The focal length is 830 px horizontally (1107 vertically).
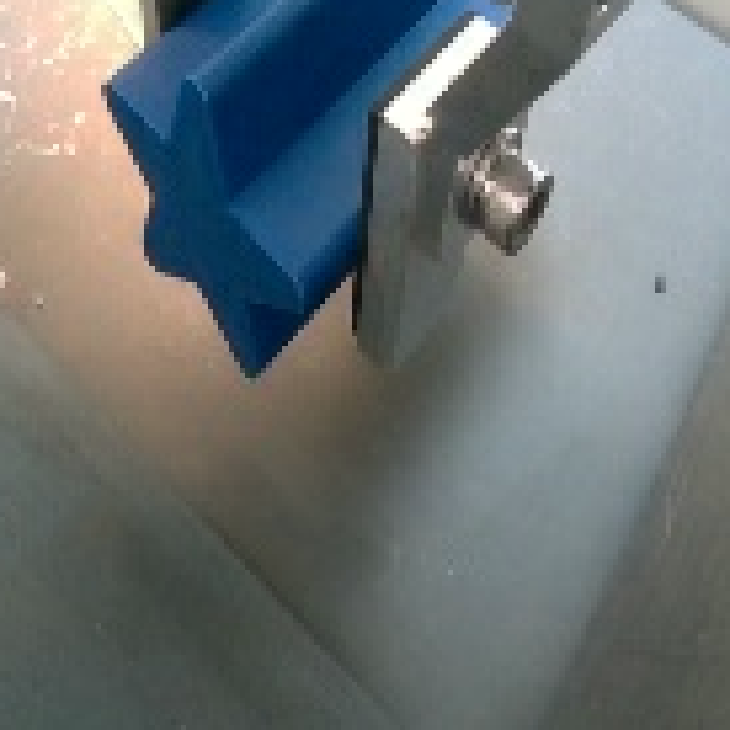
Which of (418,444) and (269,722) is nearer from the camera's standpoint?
(269,722)

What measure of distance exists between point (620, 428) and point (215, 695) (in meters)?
0.105

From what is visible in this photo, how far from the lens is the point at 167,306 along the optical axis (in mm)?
185

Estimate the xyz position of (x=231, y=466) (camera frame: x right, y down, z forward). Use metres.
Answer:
(-0.028, 0.016, 0.169)

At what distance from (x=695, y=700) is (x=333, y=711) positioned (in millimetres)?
54

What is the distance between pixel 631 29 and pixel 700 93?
2.5 cm

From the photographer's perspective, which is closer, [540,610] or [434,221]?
[434,221]

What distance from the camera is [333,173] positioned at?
13.2 cm

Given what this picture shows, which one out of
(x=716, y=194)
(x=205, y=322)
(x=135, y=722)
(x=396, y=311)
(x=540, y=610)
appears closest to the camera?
(x=135, y=722)

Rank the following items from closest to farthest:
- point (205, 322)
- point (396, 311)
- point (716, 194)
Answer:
point (396, 311)
point (205, 322)
point (716, 194)

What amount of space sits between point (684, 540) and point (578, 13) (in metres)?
0.080

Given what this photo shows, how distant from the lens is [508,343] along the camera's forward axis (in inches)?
7.56

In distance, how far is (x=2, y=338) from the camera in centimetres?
15.7

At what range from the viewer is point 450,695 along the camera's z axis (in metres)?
0.154

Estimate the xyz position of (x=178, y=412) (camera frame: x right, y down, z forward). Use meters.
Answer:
(-0.040, 0.008, 0.173)

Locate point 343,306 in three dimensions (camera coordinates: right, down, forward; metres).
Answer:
(-0.005, -0.010, 0.191)

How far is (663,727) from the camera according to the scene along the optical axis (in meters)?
0.130

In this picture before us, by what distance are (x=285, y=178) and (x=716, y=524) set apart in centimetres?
8.6

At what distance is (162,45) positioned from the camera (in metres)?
0.138

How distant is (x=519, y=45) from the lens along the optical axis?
116mm

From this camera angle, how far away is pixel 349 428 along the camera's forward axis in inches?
6.96

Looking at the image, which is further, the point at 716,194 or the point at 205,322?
the point at 716,194
